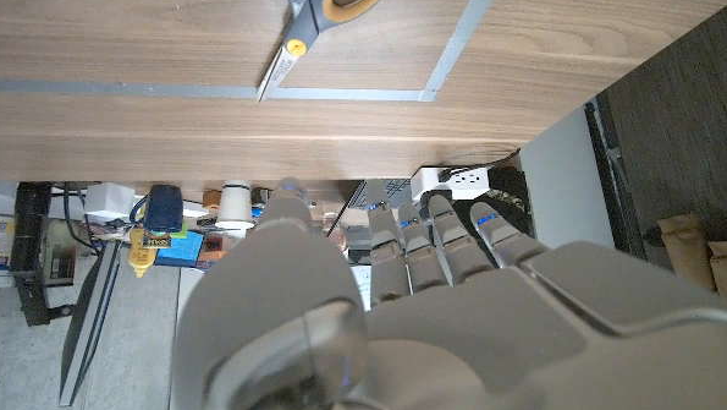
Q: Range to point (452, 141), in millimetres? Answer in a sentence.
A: The depth of point (452, 141) is 453 mm.
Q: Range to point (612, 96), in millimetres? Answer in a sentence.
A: The depth of point (612, 96) is 1456 mm.
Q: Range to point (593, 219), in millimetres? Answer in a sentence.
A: The depth of point (593, 219) is 1498 mm.
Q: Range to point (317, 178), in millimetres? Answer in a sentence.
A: The depth of point (317, 178) is 576 mm.
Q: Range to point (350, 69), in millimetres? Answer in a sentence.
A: The depth of point (350, 69) is 290 mm.
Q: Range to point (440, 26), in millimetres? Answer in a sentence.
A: The depth of point (440, 26) is 248 mm.
